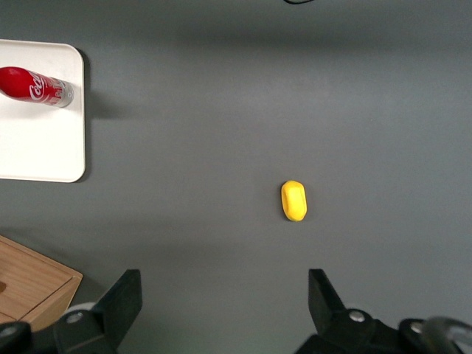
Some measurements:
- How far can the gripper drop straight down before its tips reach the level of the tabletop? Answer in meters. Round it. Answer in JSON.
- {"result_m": 0.43}
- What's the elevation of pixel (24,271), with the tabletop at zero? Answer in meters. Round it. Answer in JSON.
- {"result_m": 0.06}
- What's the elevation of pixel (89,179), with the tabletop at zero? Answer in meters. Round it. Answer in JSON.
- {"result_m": 0.00}
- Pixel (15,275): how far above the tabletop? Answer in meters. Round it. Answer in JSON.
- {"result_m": 0.08}
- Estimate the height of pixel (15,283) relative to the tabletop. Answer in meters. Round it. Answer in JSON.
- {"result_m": 0.10}
